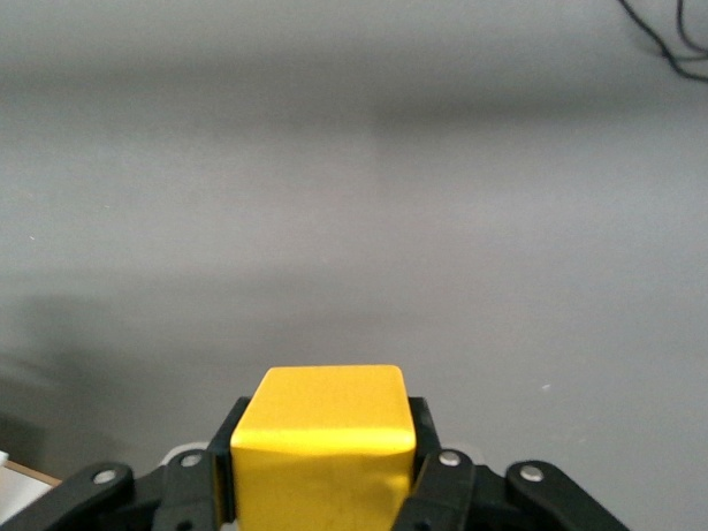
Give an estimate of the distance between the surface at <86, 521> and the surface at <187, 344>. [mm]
Around 515mm.
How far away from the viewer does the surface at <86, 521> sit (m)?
Around 0.097m.
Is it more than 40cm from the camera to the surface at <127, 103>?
Yes.
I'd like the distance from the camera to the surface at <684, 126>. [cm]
Around 47.0cm.
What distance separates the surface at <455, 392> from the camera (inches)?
Around 21.9in.
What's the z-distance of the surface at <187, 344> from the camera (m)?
Around 0.584m.
